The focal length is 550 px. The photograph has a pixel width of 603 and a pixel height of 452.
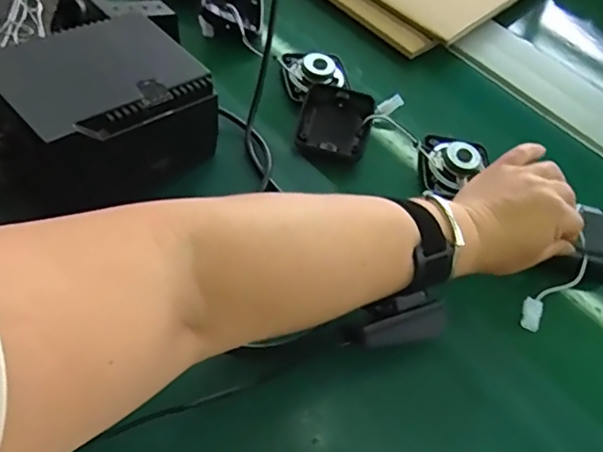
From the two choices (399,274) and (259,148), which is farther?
(259,148)

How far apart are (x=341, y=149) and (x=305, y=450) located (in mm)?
265

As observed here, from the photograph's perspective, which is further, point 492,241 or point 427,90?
point 427,90

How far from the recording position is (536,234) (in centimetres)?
37.6

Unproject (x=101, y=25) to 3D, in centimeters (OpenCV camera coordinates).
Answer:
(-15.7, -15.8, 44.0)

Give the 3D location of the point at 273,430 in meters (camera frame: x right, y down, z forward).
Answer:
(-0.018, 0.129, 0.346)

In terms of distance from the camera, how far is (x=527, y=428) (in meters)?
0.393

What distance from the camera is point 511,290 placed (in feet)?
1.374

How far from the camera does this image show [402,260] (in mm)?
326

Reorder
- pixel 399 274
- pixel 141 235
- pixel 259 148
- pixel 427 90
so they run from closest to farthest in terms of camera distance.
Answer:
pixel 141 235 → pixel 399 274 → pixel 259 148 → pixel 427 90

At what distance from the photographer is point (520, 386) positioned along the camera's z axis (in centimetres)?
40.2

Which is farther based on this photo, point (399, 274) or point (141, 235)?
point (399, 274)

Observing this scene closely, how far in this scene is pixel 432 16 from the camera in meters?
0.853

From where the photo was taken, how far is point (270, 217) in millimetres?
266

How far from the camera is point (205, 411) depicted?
1.102ft

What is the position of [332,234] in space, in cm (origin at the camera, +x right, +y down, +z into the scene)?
(1.7, 0.4, 28.8)

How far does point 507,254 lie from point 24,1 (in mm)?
527

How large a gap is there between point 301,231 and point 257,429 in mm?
145

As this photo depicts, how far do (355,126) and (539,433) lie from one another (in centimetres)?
30.8

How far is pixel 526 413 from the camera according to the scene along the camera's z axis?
396 millimetres

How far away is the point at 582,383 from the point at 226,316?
0.289 metres

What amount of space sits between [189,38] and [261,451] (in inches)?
17.91

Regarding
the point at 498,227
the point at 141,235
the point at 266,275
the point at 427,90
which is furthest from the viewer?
the point at 427,90
